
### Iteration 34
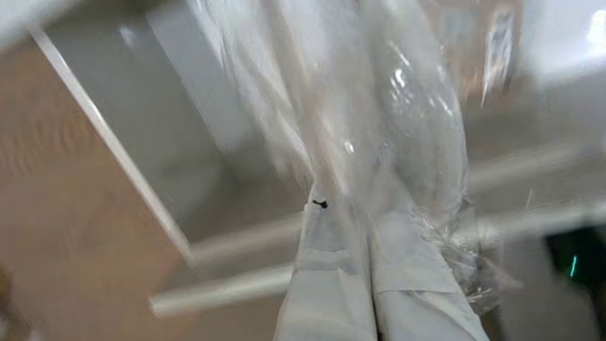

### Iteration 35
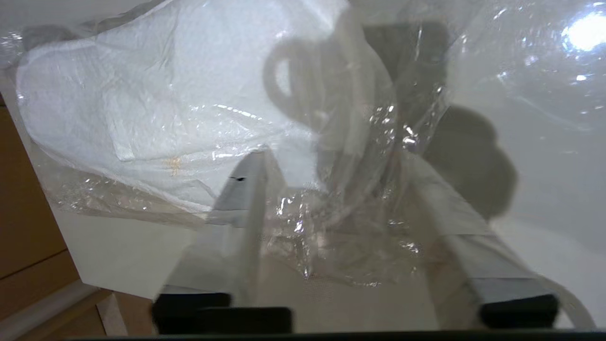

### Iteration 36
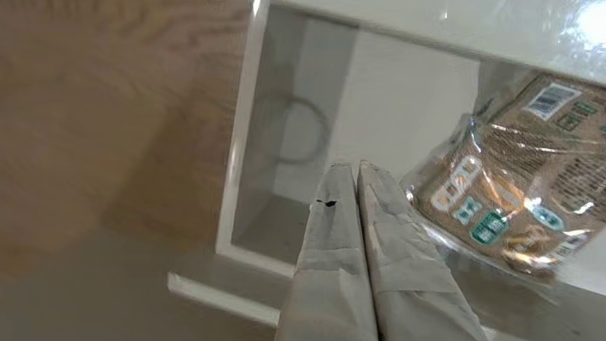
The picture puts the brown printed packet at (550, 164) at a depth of 48.8 cm.
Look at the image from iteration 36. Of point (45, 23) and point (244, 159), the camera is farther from point (45, 23).
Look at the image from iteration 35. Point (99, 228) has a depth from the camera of 31.3 cm.
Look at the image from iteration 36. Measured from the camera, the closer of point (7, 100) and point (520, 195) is point (520, 195).
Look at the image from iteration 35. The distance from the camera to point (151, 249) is 28.4 cm.
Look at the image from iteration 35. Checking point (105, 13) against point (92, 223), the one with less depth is point (105, 13).
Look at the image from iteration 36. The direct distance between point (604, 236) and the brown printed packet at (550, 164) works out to 13.6 cm.
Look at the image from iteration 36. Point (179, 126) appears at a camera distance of 109.8 cm.
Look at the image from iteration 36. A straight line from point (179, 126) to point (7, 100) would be 50.2 cm long.
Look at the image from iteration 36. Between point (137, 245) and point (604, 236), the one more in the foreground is point (604, 236).
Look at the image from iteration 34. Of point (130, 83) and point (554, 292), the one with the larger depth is point (554, 292).
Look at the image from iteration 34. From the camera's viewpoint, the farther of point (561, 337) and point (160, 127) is point (561, 337).
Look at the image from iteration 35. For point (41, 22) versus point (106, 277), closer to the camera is point (41, 22).
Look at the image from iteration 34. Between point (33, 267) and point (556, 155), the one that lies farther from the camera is point (33, 267).
